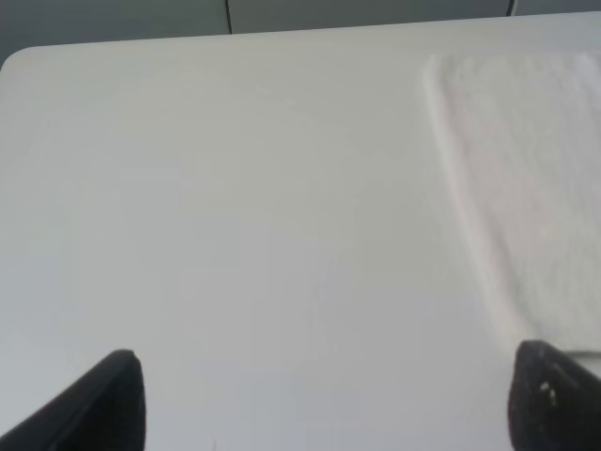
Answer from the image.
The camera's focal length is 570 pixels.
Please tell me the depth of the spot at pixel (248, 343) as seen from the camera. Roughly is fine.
0.41 meters.
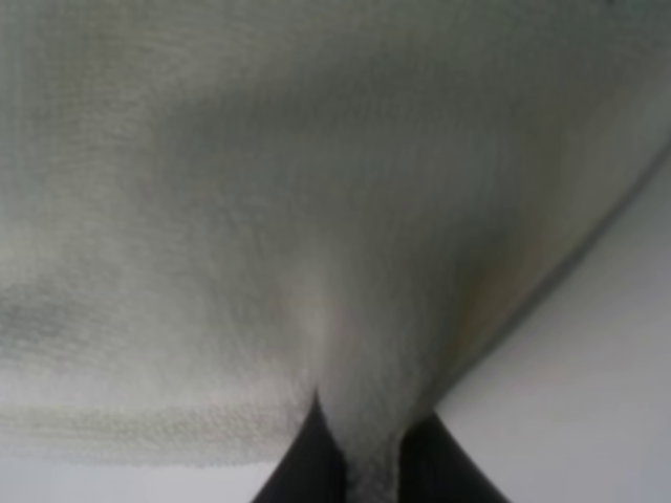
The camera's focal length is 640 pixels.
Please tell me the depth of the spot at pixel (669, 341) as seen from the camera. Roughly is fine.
0.12 meters.
